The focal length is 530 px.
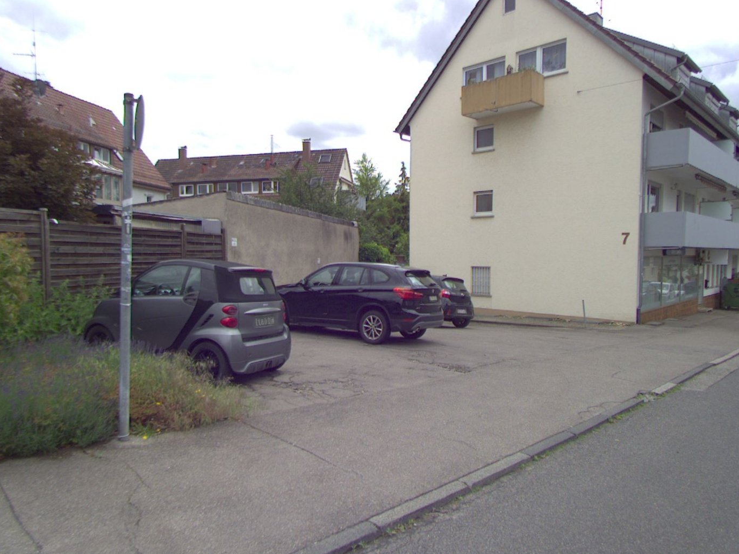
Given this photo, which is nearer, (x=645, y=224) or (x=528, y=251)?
(x=645, y=224)

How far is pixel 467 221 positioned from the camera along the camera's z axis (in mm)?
23940

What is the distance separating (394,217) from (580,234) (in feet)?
137

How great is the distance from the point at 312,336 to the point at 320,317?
548 mm

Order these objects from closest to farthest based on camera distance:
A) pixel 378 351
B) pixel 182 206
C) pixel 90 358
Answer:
pixel 90 358 < pixel 378 351 < pixel 182 206

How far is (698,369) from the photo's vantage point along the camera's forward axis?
9.54 meters

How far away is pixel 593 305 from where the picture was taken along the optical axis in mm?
20551

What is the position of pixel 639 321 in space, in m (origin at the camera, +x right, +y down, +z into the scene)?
(9.53, 1.51, 19.58)

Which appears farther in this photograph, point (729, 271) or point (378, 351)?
point (729, 271)

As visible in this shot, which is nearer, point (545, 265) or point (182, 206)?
point (182, 206)

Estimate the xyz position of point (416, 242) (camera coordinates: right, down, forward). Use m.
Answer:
(2.25, -1.61, 25.81)

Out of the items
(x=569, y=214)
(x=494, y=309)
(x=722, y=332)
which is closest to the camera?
(x=722, y=332)

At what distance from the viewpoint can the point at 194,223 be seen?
1207 cm

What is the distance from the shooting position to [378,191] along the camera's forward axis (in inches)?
2493

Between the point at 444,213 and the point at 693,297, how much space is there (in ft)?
39.0

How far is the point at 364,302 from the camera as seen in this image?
10.8 meters

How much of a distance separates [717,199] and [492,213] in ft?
37.4

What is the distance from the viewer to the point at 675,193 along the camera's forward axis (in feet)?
74.1

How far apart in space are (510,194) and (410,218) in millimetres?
5117

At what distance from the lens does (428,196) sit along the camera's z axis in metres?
25.3

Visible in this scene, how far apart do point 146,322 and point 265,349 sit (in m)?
1.58

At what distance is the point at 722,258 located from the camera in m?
26.5

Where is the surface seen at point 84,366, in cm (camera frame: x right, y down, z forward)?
(-246, 75, 445)
